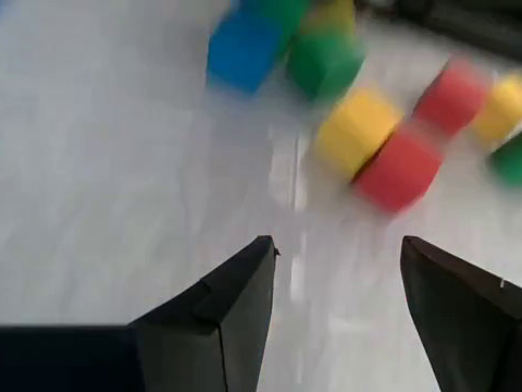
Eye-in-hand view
> To move the yellow block at (357,129) onto the spot where the red block at (398,169) is, which way and how far in camera left/right, up/down and forward/back?
2.0 centimetres to the right, 2.0 centimetres down, 0.2 centimetres back.
> Is the yellow block at (357,129) under 5.6 centimetres across? Reply YES or NO.
YES.
